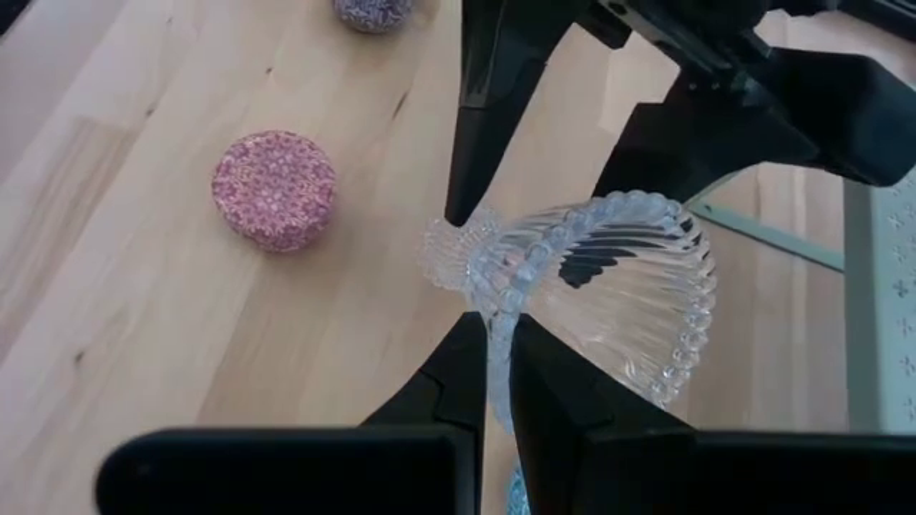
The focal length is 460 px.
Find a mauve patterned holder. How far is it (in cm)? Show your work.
Position in the image: (275, 190)
Endpoints: (225, 156), (328, 221)
Apparent size = √((328 − 225)² + (221 − 156)²) = 122 px
True size ≈ 6.2 cm
Distance = focal length × true size / apparent size = 460 × 6.2 / 122 = 23.4 cm
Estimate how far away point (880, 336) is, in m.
0.181
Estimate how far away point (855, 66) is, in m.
0.141
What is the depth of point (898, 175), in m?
0.147
